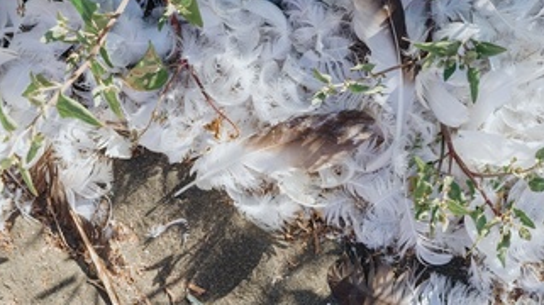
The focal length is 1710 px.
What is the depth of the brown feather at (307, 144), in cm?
93.4
